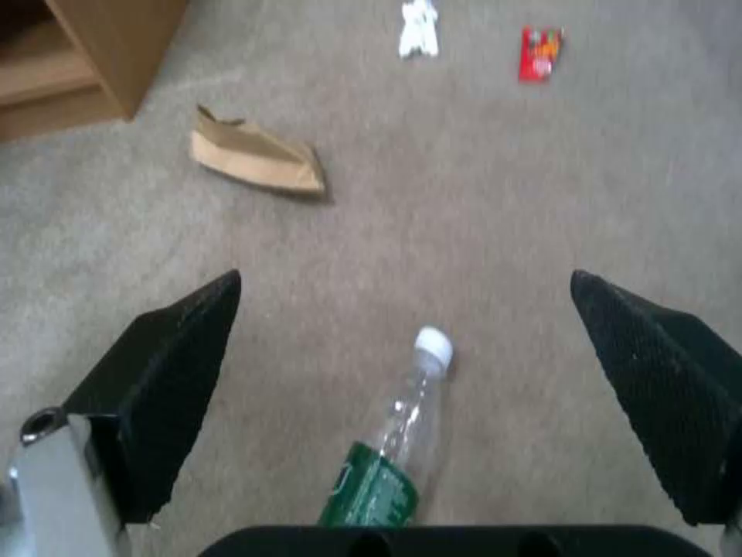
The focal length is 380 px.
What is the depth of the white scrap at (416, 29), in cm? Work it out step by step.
Real span ≈ 5.2 cm
Edge pixels: (402, 29), (436, 29)
Span in the image = 436 - 402 = 34 px
Depth = focal length * real span / span in the image = 380 * 5.2 / 34 = 58.1 cm
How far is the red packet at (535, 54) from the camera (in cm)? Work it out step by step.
Real span ≈ 4.7 cm
Edge pixels: (520, 53), (558, 56)
Span in the image = sqrt((558 - 520)^2 + (56 - 53)^2) = 38 px
Depth = focal length * real span / span in the image = 380 * 4.7 / 38 = 47.0 cm
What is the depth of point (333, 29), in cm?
62.0
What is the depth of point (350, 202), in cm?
43.0
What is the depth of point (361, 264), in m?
0.386
